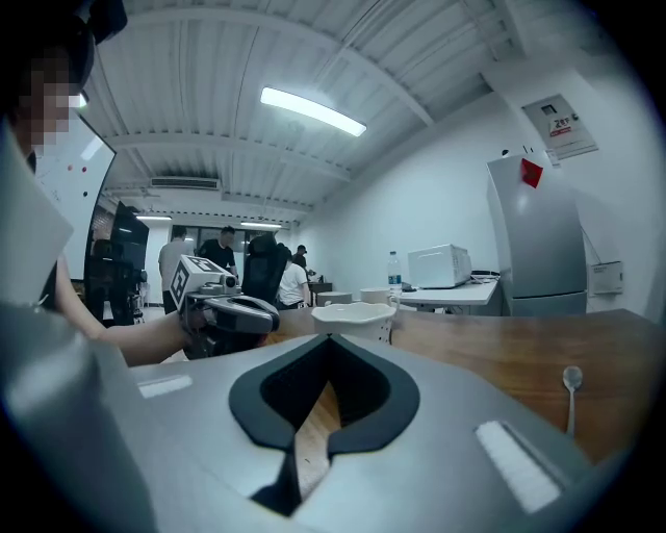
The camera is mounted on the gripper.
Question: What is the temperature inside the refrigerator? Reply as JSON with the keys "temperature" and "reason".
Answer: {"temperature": null, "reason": "The photo can't show how cold it is inside the refrigerator."}

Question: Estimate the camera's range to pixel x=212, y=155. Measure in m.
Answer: Maybe 1.94 meters.

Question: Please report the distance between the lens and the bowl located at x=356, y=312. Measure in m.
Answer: Roughly 0.21 meters from the viewpoint.

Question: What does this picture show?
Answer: It shows a wide-angle view over a gripper towards a wooden table with dishes, in a bright room with a fridge, a microwave and several people.

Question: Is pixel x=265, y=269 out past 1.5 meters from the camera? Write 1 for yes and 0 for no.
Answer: 0

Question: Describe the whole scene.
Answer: A gripper with dark jaws is in the foreground, in front of a wooden table with tableware on it, and a person at the left has another device at their hand. Behind the table are a white microwave on a white table and a tall silver-grey fridge against a white wall. Several people are standing further back in the room, under a white ceiling with strip lights.

